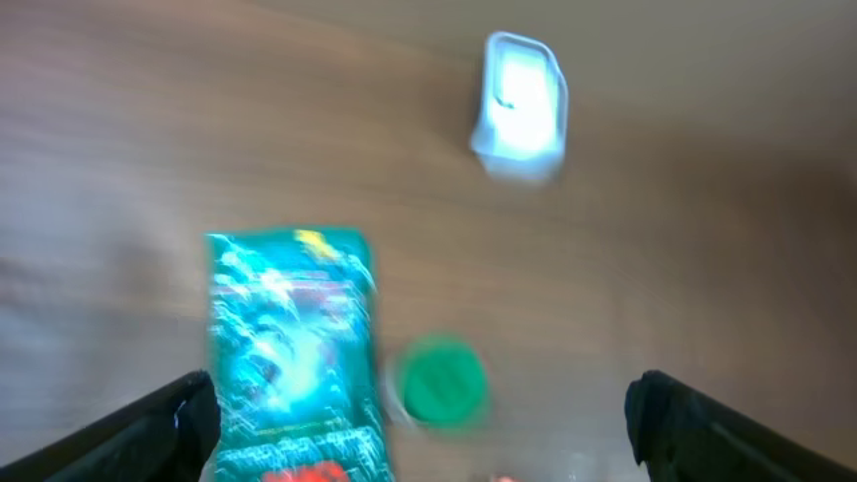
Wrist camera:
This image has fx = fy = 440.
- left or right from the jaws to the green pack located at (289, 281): left
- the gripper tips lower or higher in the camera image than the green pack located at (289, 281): lower
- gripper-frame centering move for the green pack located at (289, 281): 12.7 centimetres left / 13.4 centimetres down
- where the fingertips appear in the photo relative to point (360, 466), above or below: above
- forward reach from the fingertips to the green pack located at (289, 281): 26.7 centimetres
